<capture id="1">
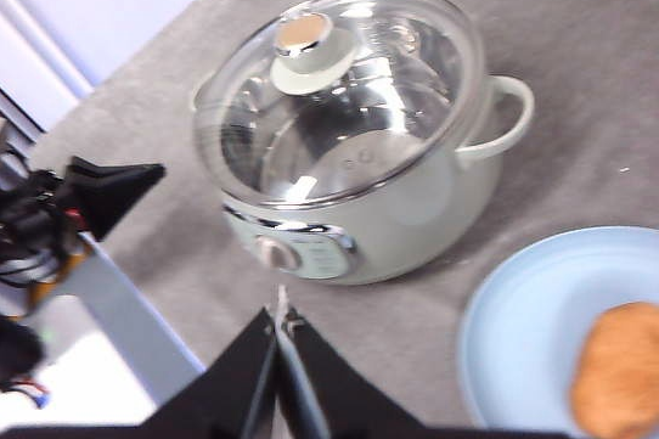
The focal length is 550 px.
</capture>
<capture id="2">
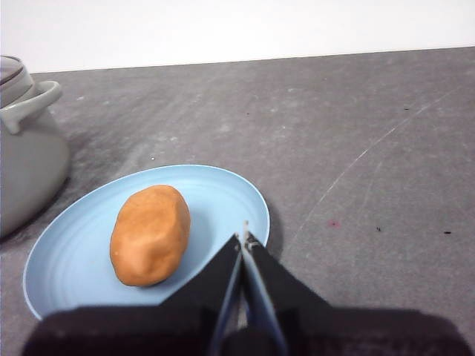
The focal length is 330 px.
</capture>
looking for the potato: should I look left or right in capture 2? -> left
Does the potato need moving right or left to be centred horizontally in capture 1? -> left
